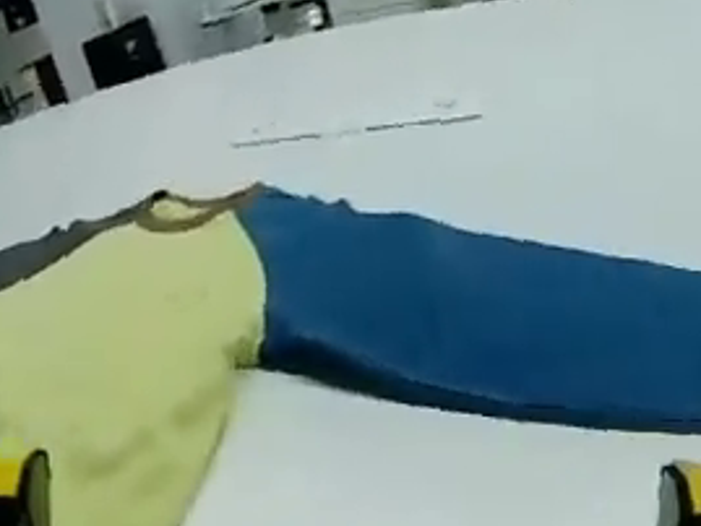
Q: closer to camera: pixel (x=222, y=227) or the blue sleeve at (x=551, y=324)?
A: The blue sleeve at (x=551, y=324) is the nearer one.
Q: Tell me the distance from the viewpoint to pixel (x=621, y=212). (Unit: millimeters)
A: 302 millimeters or so.
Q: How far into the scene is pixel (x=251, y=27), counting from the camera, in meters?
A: Close to 2.782 meters.
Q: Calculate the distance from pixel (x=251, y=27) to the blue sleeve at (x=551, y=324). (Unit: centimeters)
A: That's roughly 292.5 centimeters.
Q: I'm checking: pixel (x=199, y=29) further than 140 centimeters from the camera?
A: yes
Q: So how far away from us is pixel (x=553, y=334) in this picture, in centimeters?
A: Depth: 24.1 centimeters.
